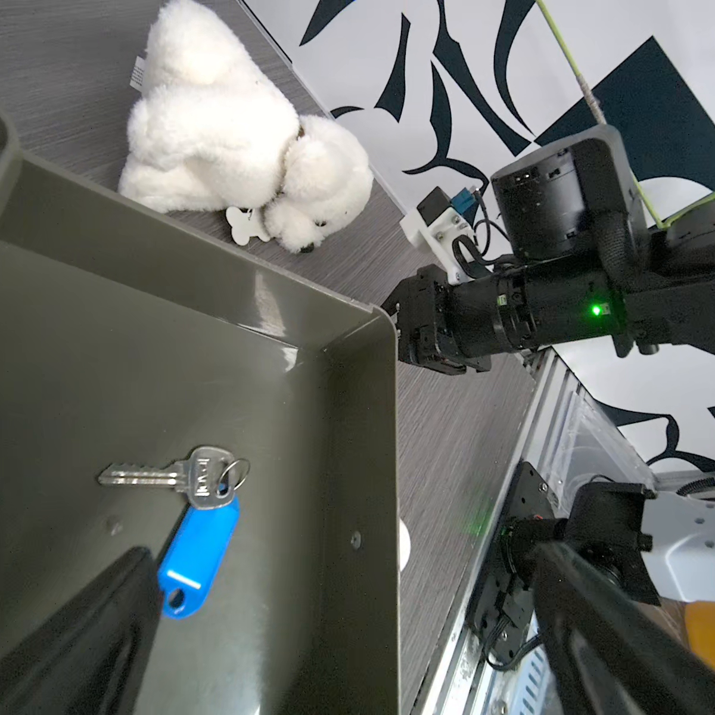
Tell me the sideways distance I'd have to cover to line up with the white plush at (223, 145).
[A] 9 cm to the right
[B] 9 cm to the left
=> [B]
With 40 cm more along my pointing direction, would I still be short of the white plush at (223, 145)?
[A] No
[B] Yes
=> [A]
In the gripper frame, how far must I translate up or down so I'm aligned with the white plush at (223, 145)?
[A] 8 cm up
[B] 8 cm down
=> [A]
